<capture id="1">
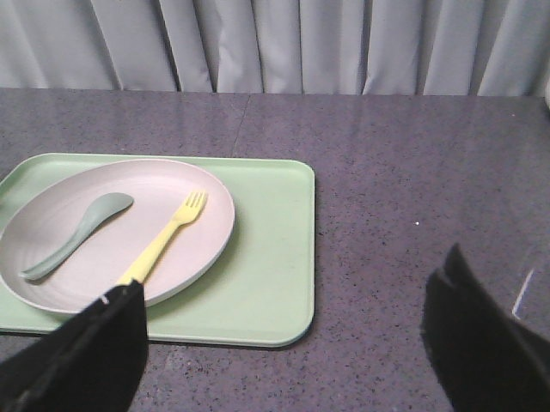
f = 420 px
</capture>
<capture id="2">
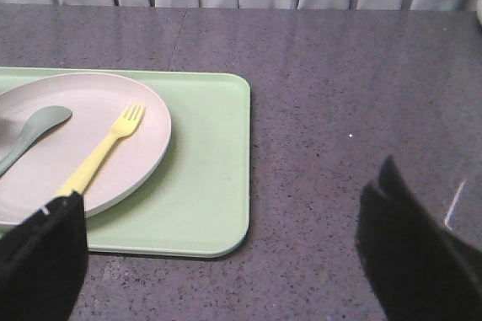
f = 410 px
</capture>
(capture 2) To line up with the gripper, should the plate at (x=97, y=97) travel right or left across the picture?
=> right
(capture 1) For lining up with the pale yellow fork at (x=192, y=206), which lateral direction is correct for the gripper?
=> left
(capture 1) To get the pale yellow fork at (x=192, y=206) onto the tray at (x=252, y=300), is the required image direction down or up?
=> down
